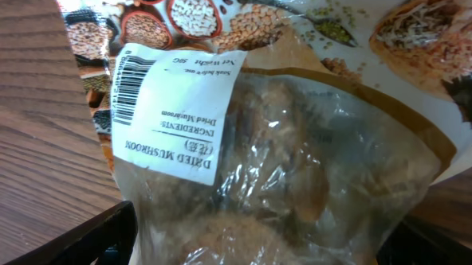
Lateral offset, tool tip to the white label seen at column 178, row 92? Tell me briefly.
Around 22 millimetres to the left.
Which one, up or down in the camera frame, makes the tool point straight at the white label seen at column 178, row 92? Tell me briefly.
Should be up.
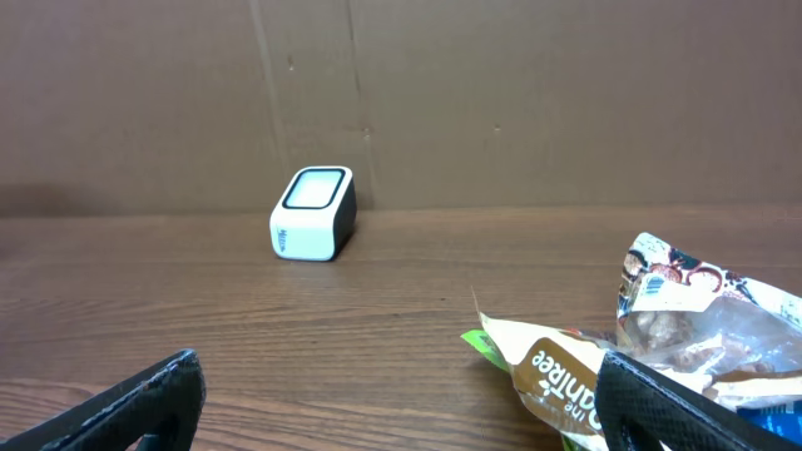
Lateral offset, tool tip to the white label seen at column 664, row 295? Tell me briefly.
Around 176 millimetres to the right.
